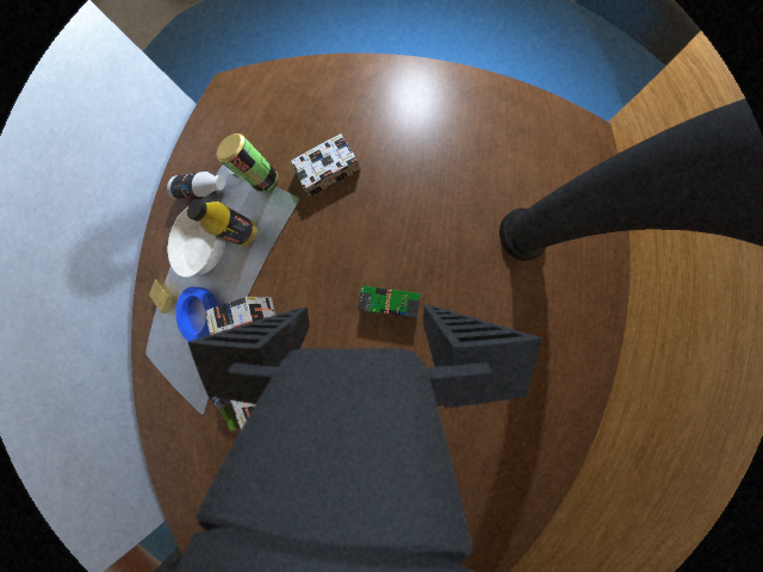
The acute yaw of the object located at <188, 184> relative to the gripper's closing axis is 9 degrees.
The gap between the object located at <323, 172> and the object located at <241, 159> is 4 cm.
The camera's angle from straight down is 5 degrees.
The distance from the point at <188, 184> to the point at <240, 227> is 20 cm.
